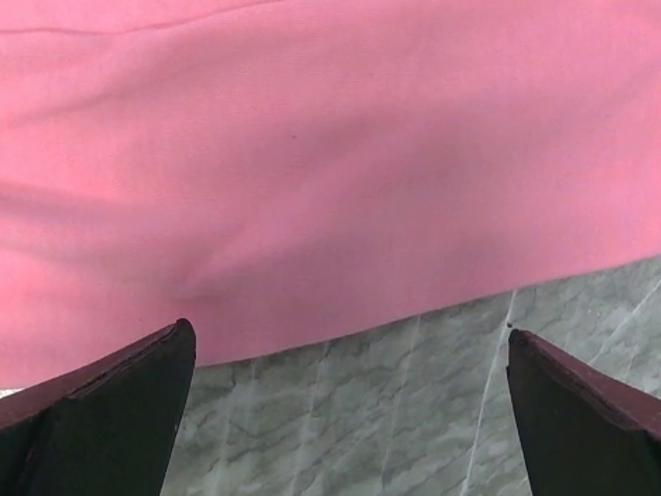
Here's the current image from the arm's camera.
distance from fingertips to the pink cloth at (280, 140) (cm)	7
